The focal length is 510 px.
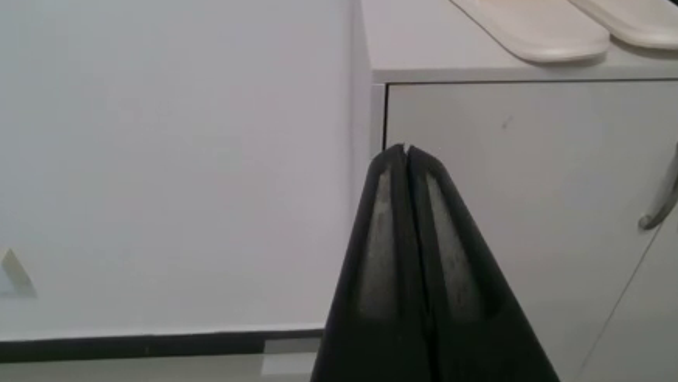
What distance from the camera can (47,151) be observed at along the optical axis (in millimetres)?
610

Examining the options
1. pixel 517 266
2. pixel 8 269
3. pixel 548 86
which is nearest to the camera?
pixel 548 86

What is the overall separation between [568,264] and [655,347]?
0.197 meters

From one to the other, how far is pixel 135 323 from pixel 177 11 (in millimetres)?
530

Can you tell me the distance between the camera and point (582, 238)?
388mm

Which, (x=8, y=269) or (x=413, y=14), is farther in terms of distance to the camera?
(x=8, y=269)

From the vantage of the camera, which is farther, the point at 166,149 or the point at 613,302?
the point at 166,149

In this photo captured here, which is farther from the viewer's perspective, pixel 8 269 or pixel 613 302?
pixel 8 269

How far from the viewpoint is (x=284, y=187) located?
658mm

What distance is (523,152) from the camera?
328mm

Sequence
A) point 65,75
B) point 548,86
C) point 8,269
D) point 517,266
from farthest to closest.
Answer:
point 8,269 → point 65,75 → point 517,266 → point 548,86

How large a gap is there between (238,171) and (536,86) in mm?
425

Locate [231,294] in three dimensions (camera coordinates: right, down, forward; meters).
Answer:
(-0.168, 0.160, 0.791)

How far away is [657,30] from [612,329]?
309 mm

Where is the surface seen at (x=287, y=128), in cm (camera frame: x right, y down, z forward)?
(-6.2, -7.5, 60.4)

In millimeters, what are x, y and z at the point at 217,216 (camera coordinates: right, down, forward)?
(-164, 34, 688)

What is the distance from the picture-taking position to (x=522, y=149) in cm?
32.6

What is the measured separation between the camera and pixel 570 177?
0.345 m

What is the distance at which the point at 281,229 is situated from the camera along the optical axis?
0.707 metres

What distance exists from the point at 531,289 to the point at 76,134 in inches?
20.63

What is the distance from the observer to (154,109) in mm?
581

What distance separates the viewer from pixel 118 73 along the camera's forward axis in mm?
553

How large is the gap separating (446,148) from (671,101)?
14.8 cm
